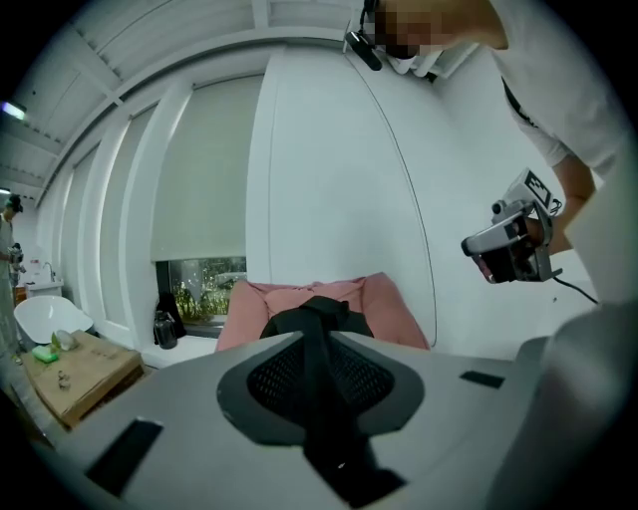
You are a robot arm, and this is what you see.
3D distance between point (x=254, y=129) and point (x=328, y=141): 372 millimeters
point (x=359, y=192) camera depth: 651 millimeters
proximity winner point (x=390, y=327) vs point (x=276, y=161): Point (x=390, y=327)
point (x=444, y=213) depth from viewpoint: 702 millimeters
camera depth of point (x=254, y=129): 580 millimeters
